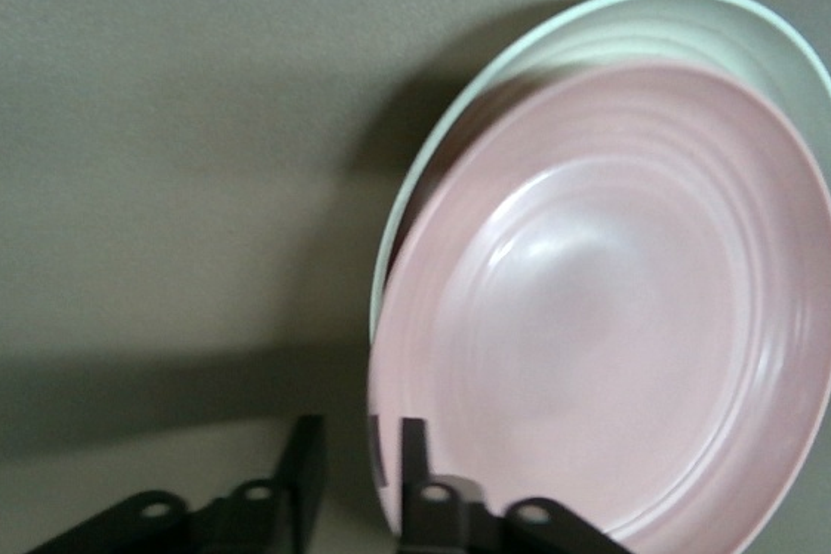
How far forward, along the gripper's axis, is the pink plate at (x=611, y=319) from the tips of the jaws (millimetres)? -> 40mm
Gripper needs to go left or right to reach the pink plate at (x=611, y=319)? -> Right
